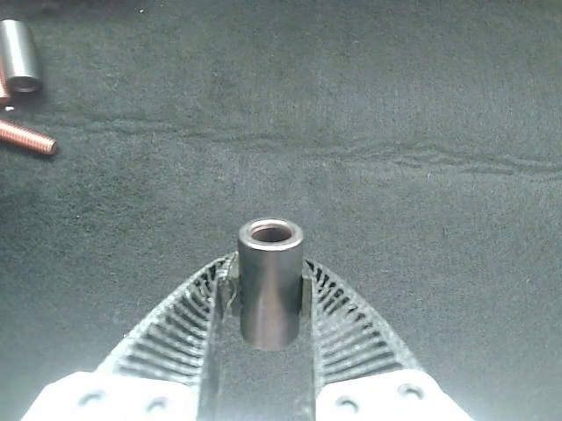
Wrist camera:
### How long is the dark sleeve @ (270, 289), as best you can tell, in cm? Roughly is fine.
4 centimetres

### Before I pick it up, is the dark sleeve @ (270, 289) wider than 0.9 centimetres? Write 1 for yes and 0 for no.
1

